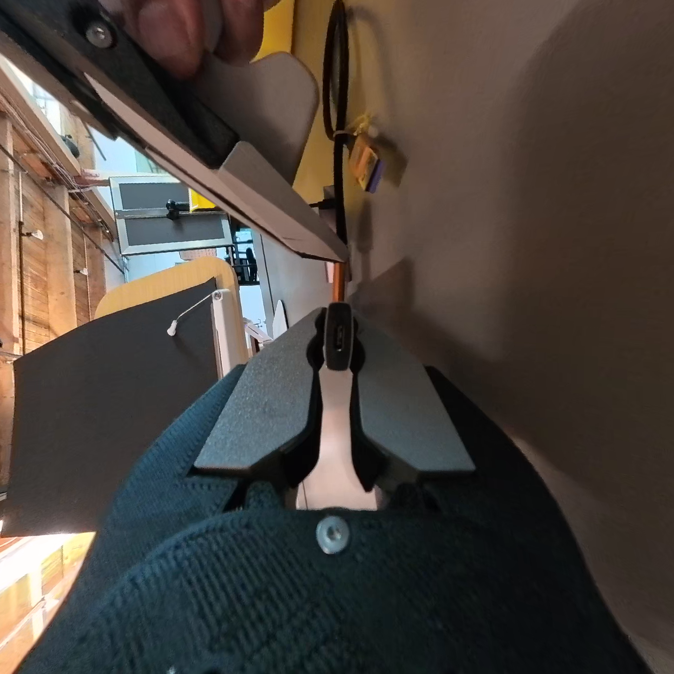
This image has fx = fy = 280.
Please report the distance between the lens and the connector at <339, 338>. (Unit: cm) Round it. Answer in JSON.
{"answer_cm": 9}
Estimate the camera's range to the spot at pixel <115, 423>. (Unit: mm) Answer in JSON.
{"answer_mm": 385}
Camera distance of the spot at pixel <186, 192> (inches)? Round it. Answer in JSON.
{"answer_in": 34}
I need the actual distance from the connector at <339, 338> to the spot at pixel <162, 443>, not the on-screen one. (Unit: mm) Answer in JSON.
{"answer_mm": 57}
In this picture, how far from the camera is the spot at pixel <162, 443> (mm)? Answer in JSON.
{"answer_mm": 69}
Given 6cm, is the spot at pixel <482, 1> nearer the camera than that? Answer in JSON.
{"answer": false}
